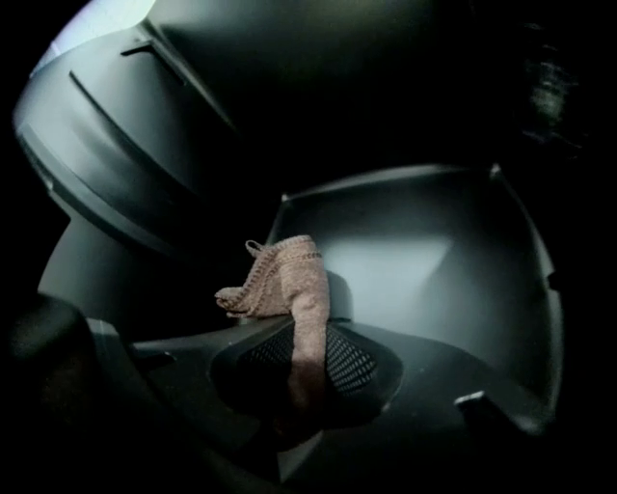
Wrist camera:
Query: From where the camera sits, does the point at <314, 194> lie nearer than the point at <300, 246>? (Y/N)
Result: N
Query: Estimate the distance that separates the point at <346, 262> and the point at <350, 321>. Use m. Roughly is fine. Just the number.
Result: 0.05
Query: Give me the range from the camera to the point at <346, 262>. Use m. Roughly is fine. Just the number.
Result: 0.13
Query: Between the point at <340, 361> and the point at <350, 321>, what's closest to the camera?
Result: point at <340, 361>
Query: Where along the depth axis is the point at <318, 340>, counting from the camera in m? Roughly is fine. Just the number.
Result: 0.09
